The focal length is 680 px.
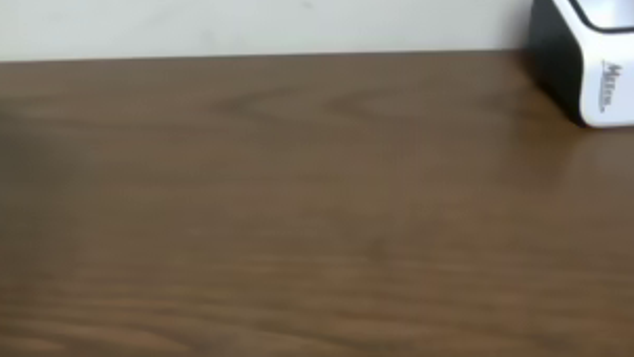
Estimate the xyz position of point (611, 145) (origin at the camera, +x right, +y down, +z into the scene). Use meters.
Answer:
(0.198, -0.022, 0.488)

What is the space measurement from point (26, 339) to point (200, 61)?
33.7cm

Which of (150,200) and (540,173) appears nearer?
(150,200)

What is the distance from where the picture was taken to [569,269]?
38.0cm

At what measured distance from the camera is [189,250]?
0.39m

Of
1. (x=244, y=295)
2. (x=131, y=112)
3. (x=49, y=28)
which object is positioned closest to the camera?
(x=244, y=295)

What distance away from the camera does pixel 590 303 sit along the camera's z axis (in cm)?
35.9

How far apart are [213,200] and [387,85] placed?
0.21 meters

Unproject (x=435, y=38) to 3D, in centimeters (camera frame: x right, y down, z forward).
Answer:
(10.3, -12.5, 62.2)

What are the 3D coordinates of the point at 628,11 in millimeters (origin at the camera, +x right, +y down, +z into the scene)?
(216, -117, 503)

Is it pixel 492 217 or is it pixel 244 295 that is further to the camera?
pixel 492 217

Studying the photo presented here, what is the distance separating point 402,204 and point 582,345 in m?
0.13

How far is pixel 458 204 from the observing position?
428 millimetres

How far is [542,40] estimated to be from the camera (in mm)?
550

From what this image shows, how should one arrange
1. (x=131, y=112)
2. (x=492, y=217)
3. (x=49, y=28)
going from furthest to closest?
1. (x=49, y=28)
2. (x=131, y=112)
3. (x=492, y=217)

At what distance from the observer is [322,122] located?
0.51m

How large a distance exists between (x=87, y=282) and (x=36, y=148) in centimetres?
16.1

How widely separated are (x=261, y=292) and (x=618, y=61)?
0.29 m

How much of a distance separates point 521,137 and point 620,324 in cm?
17.8

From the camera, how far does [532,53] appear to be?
0.58 metres

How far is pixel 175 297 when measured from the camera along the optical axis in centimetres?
35.3

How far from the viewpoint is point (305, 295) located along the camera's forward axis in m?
0.36

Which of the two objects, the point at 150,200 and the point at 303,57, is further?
the point at 303,57
